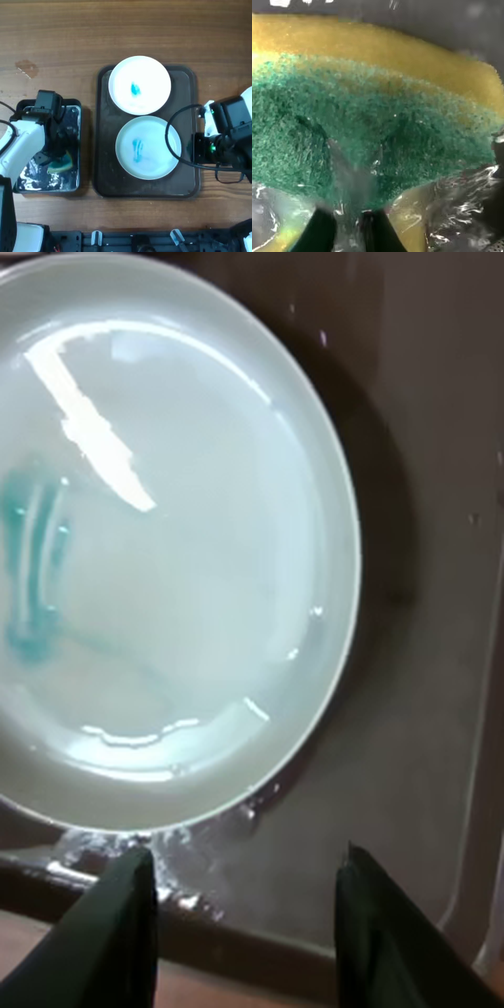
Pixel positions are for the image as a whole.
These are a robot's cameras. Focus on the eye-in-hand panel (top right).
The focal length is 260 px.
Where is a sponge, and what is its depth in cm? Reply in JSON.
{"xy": [351, 123], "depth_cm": 7.3}
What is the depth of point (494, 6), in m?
0.073
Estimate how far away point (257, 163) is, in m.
0.081
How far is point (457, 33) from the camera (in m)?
0.076
